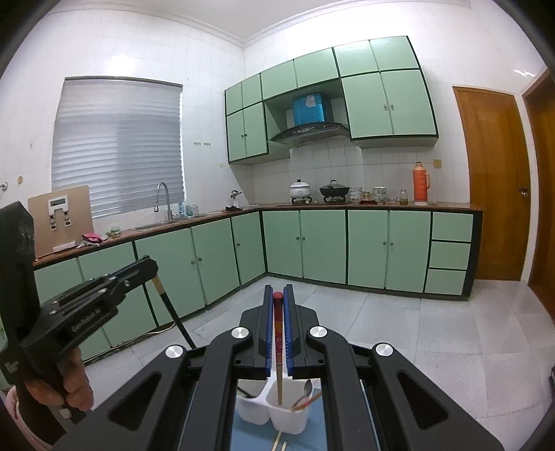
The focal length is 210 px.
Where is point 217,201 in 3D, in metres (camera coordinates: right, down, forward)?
(-0.726, -0.414, 2.465)

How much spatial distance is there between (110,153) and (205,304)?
1636 millimetres

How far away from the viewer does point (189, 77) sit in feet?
6.169

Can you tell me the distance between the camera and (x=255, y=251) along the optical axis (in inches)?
89.63

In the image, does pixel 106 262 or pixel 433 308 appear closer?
pixel 106 262

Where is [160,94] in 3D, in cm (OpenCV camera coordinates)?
(-126.6, -152.5, 164.9)

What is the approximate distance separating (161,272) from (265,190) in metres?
1.881

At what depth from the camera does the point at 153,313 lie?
4.363 feet

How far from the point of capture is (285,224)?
7.110ft

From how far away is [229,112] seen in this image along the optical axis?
2374mm

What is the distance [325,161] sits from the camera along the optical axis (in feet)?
7.619

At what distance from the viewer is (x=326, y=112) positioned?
6.465ft

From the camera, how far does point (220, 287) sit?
6.112ft

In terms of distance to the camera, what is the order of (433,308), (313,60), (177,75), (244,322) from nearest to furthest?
(244,322), (433,308), (313,60), (177,75)

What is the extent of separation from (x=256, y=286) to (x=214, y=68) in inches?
114.35

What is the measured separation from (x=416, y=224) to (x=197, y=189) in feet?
7.181

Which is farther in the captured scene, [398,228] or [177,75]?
[177,75]

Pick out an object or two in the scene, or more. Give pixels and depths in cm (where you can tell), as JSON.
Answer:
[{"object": "tiled floor", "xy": [434, 333], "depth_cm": 103.9}, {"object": "red-handled wooden chopstick", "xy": [278, 364]}]
